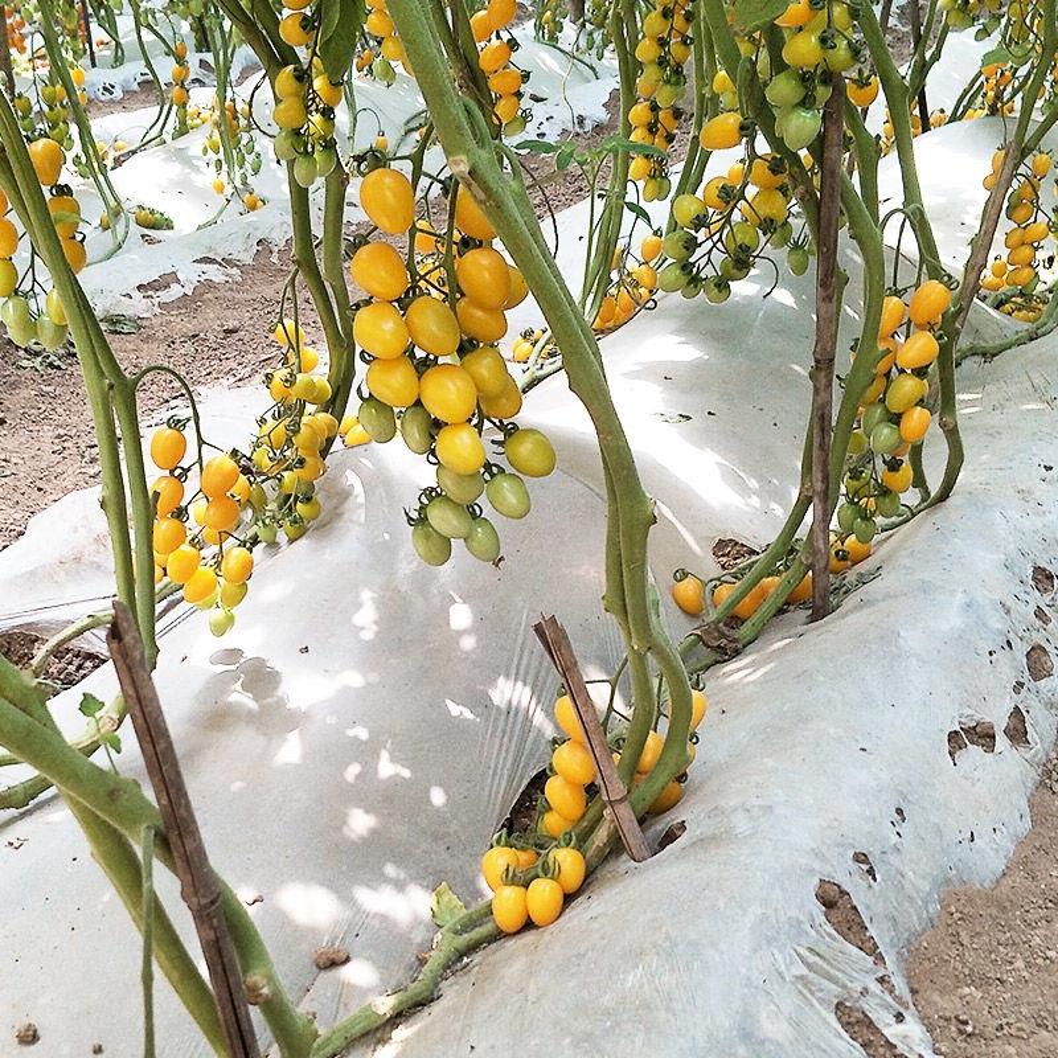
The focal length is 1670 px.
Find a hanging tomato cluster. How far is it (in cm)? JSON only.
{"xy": [442, 365], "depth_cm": 113.0}
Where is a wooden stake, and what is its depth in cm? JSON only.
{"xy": [827, 336], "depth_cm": 153.8}
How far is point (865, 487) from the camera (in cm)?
160.2
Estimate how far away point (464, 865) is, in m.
1.502
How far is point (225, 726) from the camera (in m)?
1.580
